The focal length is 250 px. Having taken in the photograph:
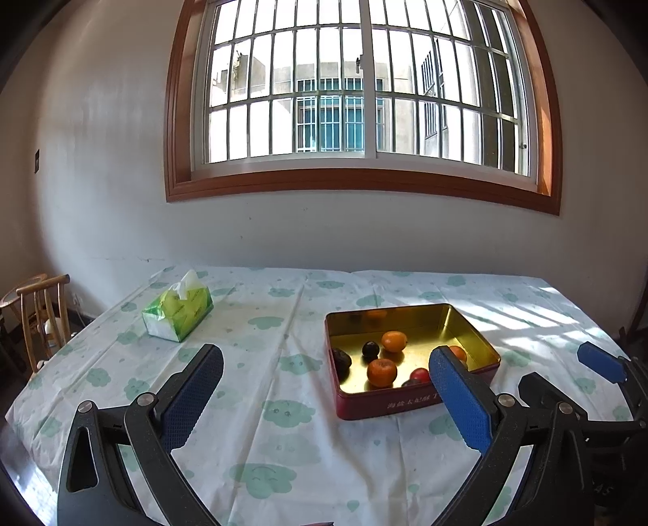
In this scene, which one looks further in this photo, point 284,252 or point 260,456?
point 284,252

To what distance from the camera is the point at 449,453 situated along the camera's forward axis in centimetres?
20.0

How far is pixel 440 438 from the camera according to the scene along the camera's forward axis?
8.73 inches

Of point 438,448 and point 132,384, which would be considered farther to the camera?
point 132,384

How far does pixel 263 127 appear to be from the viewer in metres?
0.882

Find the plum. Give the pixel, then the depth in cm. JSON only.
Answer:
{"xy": [370, 349], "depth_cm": 36.3}

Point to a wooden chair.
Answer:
(40, 308)

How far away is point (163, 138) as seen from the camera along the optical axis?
0.702 m

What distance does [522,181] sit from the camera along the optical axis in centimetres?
69.7

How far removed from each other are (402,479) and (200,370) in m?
0.235

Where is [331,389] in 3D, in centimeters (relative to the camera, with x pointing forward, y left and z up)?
(31.3, -0.7, -15.5)

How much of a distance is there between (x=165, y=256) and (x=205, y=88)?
2.453ft

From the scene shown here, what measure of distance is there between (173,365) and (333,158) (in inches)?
29.68

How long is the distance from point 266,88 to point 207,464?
3.842 ft

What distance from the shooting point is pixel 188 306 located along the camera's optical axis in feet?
1.376

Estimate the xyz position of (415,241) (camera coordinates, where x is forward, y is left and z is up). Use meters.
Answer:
(0.761, -0.289, 0.105)

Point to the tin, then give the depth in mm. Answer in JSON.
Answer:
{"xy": [405, 310], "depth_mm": 418}

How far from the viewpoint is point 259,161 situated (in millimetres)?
835

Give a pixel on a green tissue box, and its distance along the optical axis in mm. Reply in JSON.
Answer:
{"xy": [178, 312], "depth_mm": 395}

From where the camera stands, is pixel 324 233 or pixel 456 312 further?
pixel 324 233

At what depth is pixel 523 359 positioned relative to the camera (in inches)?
12.44
